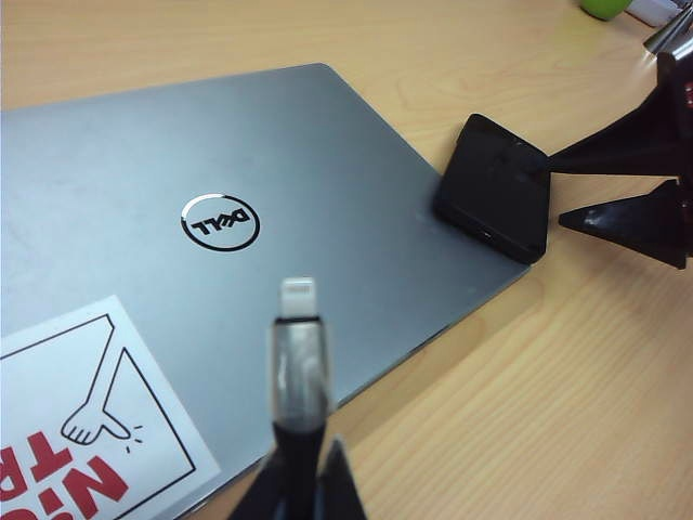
**From this photo, how wide is the round Dell logo in centimetres?**
Probably around 4.0 cm.

**If I'm looking through this camera, how far away is the laptop in centimetres?**
Around 26.0 cm.

